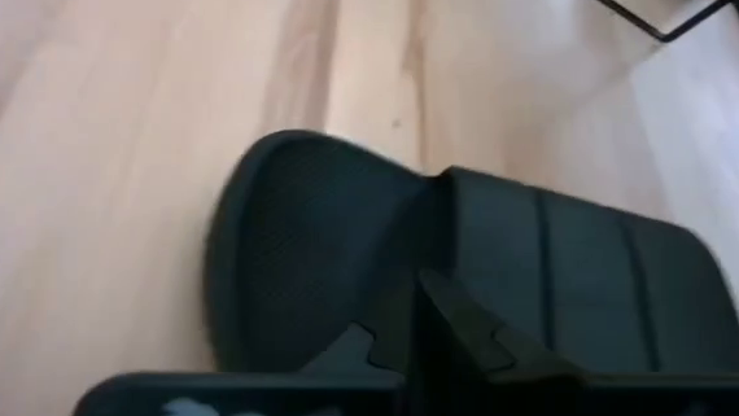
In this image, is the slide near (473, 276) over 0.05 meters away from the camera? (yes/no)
Yes

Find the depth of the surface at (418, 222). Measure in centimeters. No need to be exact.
Around 14 centimeters.

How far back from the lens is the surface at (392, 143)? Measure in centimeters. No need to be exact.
Approximately 17 centimeters.

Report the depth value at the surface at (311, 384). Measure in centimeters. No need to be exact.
The depth is 3 centimeters.

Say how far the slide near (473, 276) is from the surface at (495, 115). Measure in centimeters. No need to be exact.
roughly 11 centimeters

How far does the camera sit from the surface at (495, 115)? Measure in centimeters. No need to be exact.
The depth is 21 centimeters.

